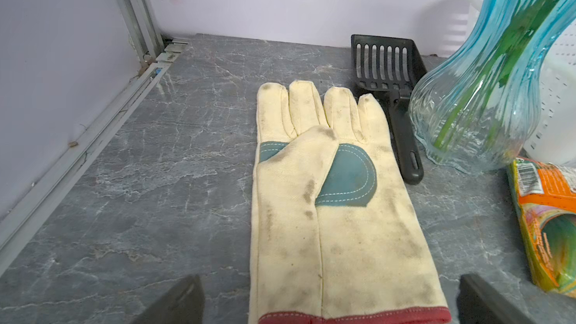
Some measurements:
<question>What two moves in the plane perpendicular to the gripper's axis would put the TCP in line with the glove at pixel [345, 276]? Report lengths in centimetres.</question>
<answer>It's 1.3 cm to the right and 7.2 cm down in the gripper's frame.</answer>
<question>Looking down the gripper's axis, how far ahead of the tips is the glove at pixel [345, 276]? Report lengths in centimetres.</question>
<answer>5.9 cm in the pointing direction.</answer>
